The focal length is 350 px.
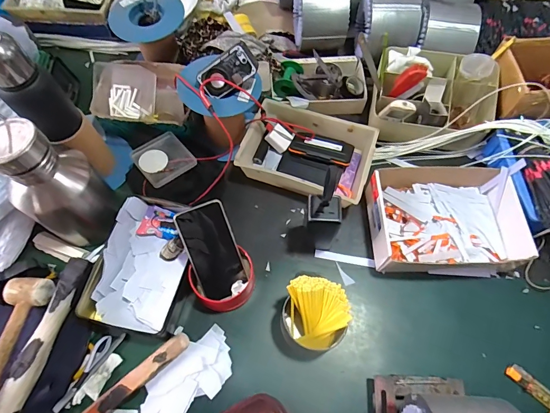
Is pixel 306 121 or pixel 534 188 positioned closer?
pixel 534 188

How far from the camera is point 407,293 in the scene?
2.004 ft

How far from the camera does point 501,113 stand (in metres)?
0.69

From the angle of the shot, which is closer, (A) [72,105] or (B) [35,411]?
(B) [35,411]

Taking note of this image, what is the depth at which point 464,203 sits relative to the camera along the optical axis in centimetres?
65.7

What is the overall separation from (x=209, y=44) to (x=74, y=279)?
21.38 inches

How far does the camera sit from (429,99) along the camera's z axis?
26.63 inches

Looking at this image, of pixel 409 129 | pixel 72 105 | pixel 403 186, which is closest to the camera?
pixel 72 105

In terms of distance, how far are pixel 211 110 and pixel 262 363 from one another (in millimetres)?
432

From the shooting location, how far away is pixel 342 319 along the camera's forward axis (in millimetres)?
519

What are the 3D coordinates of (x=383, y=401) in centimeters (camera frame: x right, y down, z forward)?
(15.9, 28.6, 51.1)

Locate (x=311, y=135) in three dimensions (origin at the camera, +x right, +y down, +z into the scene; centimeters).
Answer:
(7.4, -14.6, 71.4)

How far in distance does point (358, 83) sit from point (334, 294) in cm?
48.5

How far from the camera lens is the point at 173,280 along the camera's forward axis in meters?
0.59

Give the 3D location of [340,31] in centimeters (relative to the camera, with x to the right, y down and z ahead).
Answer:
(14.7, -39.3, 78.5)

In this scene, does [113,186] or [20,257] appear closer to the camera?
[20,257]

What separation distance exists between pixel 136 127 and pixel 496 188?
0.70m

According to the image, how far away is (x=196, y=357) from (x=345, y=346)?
0.797ft

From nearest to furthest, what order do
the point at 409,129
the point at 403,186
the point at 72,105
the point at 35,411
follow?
the point at 35,411 < the point at 72,105 < the point at 403,186 < the point at 409,129

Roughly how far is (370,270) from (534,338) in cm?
28.1

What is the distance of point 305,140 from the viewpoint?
715 millimetres

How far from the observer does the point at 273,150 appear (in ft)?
2.41

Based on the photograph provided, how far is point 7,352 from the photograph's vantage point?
0.51 metres
